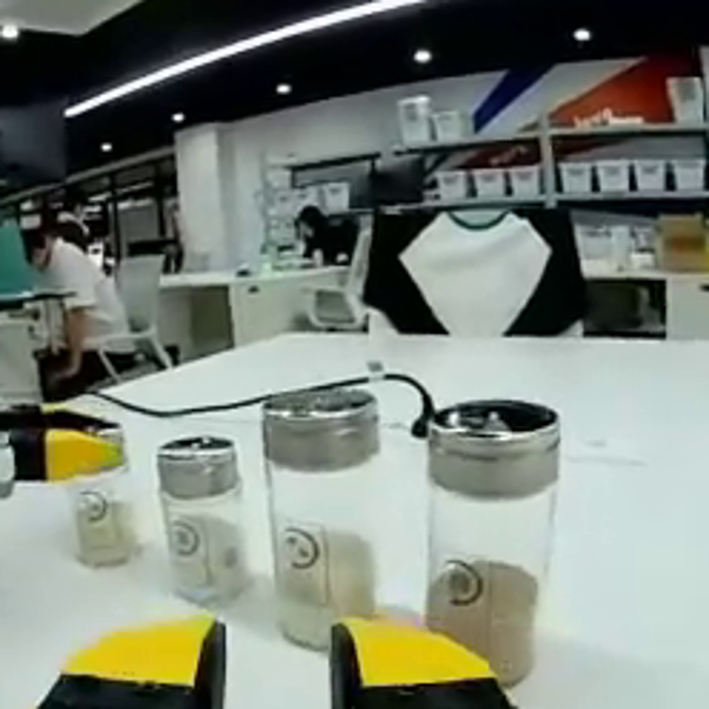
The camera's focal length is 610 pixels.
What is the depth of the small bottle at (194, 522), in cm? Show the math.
Physical size ≈ 4.1 cm
Edges: (167, 526), (240, 516)
Apparent size = sqrt((240 - 167)^2 + (526 - 516)^2) = 74 px
Depth = focal length * physical size / apparent size = 610 * 4.1 / 74 = 33.8 cm
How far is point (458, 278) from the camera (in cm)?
122.0
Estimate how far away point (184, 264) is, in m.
5.908
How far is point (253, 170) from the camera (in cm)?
592.2
